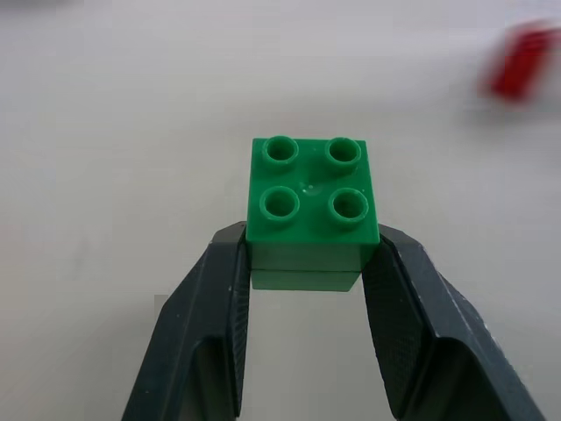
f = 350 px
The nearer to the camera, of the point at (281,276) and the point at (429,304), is the point at (429,304).
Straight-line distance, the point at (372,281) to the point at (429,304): 2.5 centimetres.
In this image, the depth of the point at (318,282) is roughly 9.8 centimetres.
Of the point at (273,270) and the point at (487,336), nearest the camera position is the point at (487,336).
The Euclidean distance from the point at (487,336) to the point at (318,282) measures 4.6 centimetres.
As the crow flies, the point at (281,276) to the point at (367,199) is 3.2 centimetres.
